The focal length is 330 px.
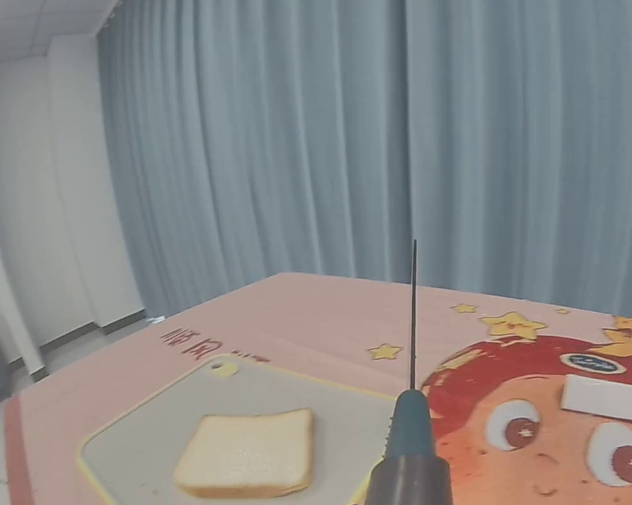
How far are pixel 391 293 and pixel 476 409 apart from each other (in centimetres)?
31.3

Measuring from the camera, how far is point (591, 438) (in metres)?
0.15

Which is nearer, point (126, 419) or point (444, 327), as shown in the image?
point (126, 419)

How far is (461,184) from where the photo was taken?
0.94 m

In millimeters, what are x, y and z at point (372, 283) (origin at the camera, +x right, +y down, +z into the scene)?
(99, 54, 588)

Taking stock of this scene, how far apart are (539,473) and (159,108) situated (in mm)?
2542

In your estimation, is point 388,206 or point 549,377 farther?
point 388,206

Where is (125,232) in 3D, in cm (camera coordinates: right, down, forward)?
(-178.5, -25.3, 308.4)

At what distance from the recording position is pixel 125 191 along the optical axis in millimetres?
2849

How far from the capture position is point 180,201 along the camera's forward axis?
2.15 meters

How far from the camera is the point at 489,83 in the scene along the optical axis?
814 millimetres

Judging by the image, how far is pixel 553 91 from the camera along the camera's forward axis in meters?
0.70

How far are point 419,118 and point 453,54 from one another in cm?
22.2

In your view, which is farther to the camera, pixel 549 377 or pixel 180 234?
pixel 180 234

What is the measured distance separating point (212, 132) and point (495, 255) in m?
1.51

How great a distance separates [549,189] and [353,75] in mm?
731

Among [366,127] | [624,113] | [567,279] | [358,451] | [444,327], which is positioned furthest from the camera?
[366,127]

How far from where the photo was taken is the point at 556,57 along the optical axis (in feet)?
2.21

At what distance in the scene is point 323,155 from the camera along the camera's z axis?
1.28 meters

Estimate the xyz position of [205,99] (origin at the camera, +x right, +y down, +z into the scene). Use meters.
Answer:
(-0.588, -0.805, 1.743)

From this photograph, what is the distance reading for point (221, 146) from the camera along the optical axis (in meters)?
1.72

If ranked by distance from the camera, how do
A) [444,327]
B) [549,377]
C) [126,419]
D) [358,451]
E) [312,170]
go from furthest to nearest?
[312,170] → [444,327] → [126,419] → [549,377] → [358,451]

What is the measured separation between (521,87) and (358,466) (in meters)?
1.01
